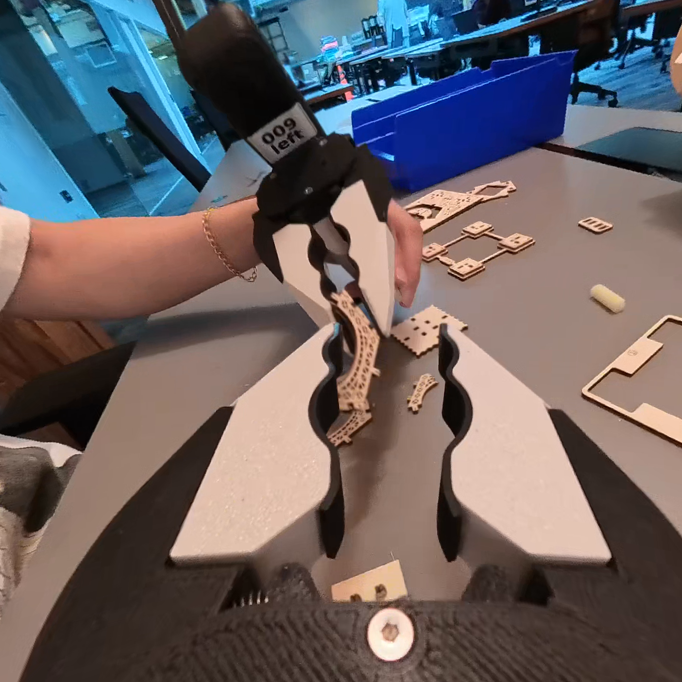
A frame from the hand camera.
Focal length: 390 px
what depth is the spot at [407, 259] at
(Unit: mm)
Roughly 264 millimetres.
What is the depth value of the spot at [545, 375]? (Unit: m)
Roughly 0.224 metres from the viewpoint.
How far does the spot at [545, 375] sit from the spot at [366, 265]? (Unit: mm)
Looks like 127 millimetres.
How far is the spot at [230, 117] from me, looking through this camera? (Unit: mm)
Maybe 244 millimetres.
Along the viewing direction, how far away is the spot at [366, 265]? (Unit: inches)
Estimated at 8.1 inches.
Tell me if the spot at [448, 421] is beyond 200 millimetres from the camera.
No.
